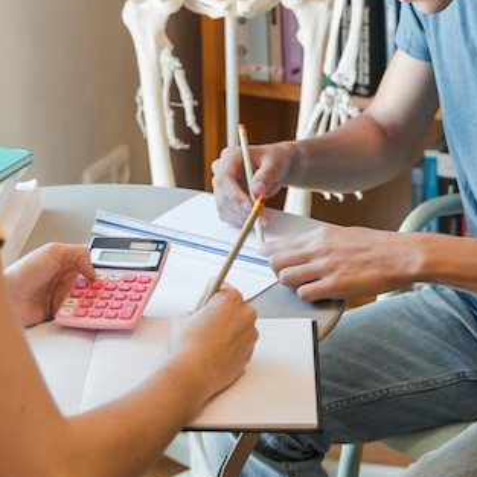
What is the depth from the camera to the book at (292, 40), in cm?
258.0
